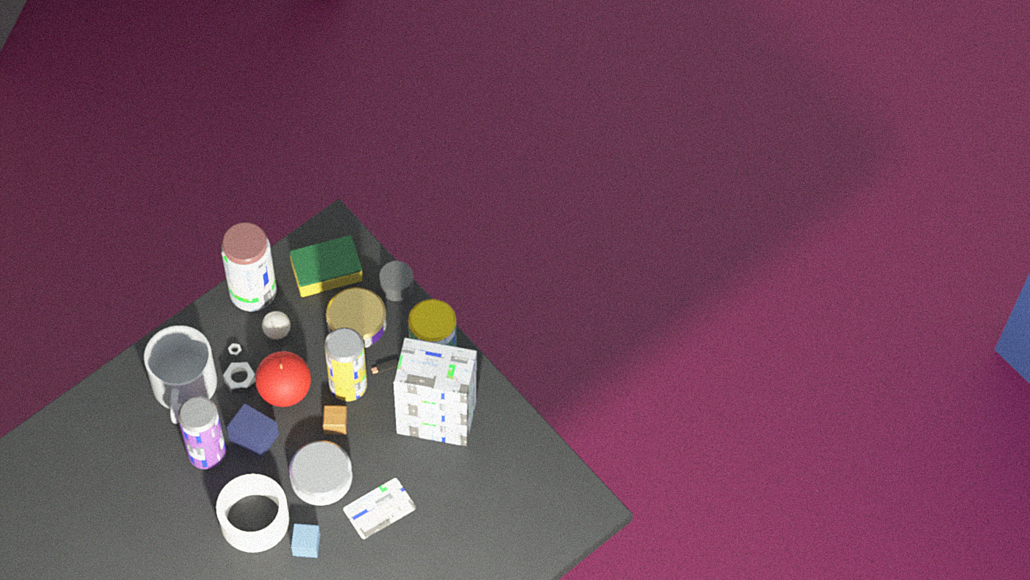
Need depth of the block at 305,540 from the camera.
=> 3.17 m
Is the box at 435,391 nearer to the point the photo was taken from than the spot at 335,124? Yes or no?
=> Yes
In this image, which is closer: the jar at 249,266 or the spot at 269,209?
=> The jar at 249,266
